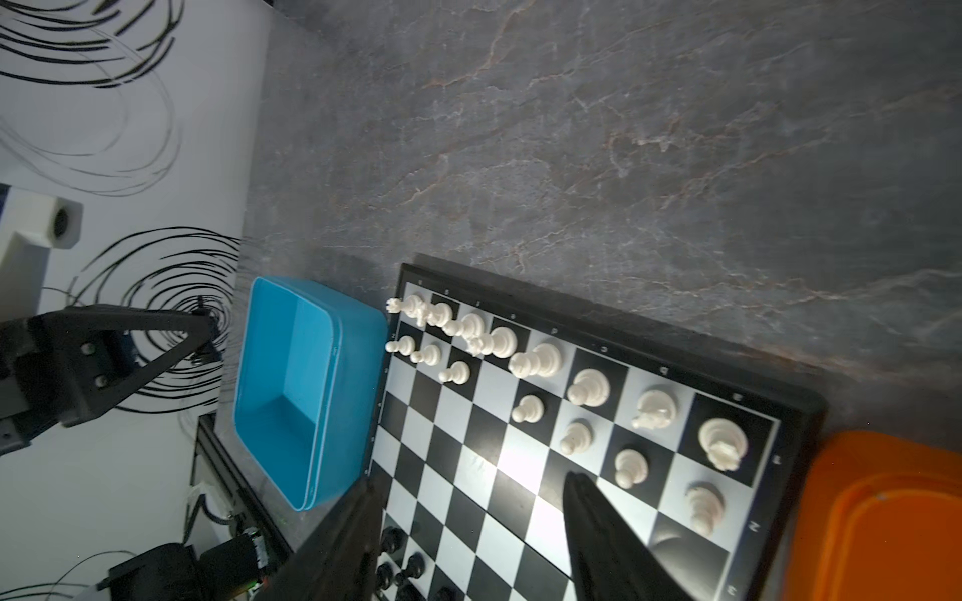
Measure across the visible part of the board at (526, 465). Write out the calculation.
Physical size ≈ 28.1 cm
Endpoints: (373, 416), (775, 545)
Size in the image = √((775 − 373)² + (545 − 416)²) = 422 px
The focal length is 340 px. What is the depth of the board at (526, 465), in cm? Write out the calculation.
Depth = focal length × physical size ÷ size in the image = 340 × 28.1 ÷ 422 = 22.6 cm
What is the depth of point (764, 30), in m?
0.173
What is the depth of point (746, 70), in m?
0.176
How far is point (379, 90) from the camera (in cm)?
36.1
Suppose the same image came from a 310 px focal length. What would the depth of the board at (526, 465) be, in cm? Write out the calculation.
Depth = focal length × physical size ÷ size in the image = 310 × 28.1 ÷ 422 = 20.6 cm
